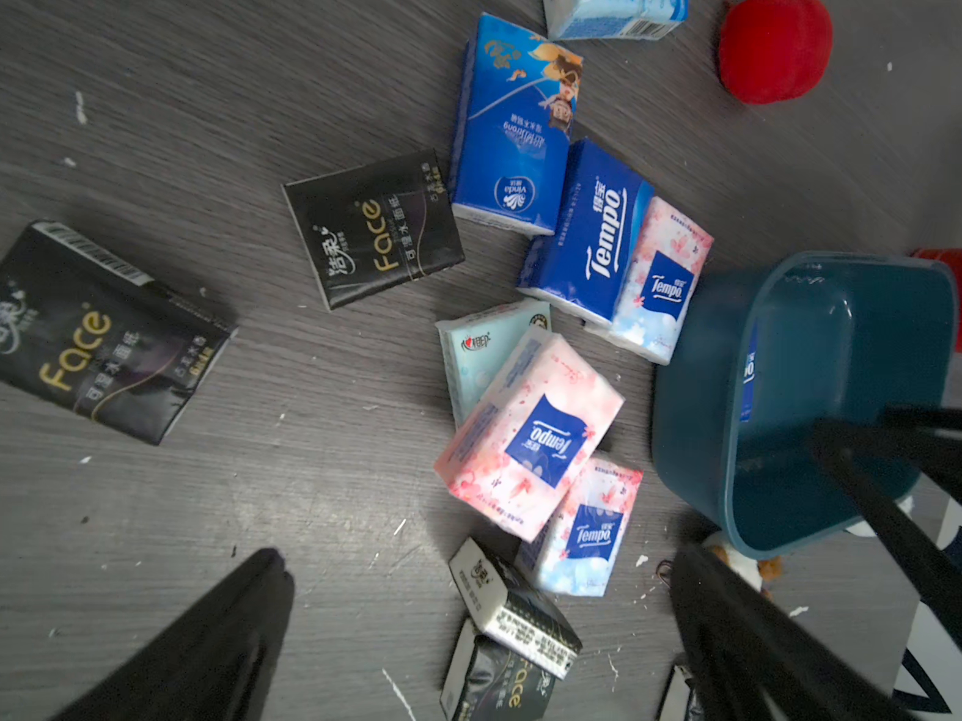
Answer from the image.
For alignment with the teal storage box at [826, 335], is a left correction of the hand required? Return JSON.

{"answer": false}

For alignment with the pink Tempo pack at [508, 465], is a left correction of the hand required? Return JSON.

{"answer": false}

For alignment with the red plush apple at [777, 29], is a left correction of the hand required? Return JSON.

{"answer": false}

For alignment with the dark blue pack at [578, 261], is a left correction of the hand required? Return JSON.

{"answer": false}

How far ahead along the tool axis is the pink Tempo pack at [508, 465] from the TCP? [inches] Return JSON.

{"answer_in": 2.5}

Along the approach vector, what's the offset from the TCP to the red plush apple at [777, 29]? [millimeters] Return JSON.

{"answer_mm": 217}

